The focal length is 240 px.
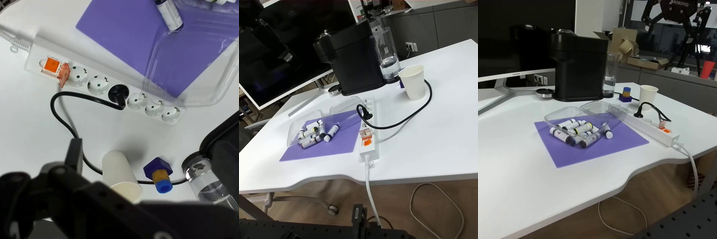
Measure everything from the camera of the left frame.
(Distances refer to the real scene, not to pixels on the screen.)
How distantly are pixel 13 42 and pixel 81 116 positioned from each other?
0.200 m

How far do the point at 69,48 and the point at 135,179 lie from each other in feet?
0.995

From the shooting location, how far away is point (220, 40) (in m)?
0.473

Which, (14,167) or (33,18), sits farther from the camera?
(14,167)

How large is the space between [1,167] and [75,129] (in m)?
0.201

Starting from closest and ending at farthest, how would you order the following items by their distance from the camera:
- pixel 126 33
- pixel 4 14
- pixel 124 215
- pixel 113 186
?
pixel 124 215 → pixel 4 14 → pixel 126 33 → pixel 113 186

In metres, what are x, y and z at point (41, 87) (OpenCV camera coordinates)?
(-0.147, -0.061, 0.451)

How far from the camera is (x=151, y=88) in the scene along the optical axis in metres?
0.488

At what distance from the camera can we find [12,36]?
0.390 meters

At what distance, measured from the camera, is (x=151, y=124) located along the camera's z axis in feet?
1.853

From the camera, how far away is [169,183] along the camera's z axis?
61.1 cm

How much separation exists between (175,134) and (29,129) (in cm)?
33.9

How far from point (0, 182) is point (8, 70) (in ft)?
1.212

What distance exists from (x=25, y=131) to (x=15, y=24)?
0.219 meters

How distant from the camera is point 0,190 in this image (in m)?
0.096

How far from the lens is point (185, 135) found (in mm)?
609

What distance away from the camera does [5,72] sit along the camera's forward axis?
1.382ft

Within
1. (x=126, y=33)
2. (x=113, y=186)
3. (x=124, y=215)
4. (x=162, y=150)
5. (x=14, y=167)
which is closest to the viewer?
(x=124, y=215)

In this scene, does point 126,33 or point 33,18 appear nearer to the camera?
point 33,18

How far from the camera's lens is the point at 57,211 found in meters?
0.115

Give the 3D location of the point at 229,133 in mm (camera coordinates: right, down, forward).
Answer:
(264, 33, 608)

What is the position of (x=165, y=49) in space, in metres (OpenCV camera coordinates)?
(0.084, -0.129, 0.457)

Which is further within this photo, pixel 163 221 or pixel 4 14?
pixel 4 14
